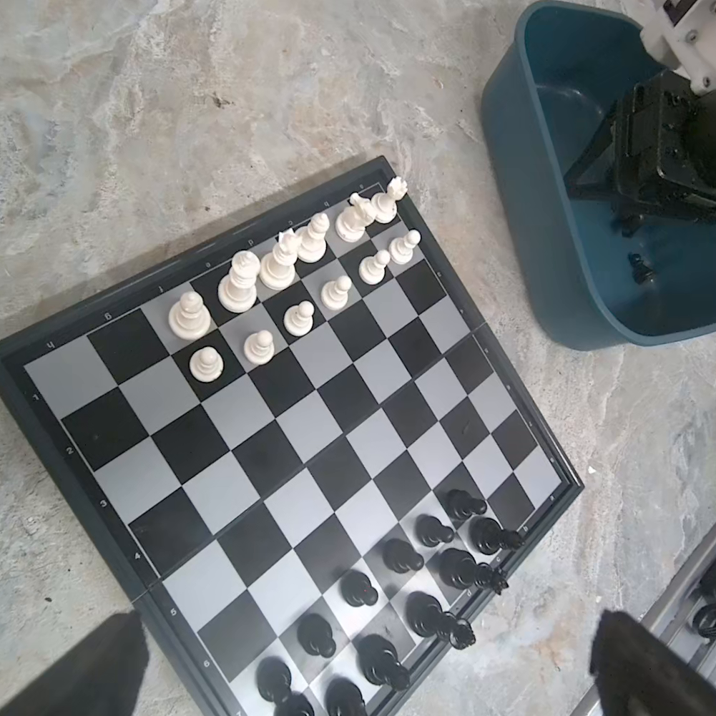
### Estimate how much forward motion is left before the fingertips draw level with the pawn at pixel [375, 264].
225 millimeters.

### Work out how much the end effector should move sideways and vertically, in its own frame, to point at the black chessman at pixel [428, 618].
Right by 34 millimeters and down by 142 millimeters.

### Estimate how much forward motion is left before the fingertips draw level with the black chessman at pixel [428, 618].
110 millimeters.

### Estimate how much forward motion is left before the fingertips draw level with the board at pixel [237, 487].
130 millimeters.

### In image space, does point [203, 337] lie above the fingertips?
Yes.

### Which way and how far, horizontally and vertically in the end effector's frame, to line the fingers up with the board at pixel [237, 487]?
Left by 64 millimeters and down by 74 millimeters.

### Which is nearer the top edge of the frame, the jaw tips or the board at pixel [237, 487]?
The board at pixel [237, 487].

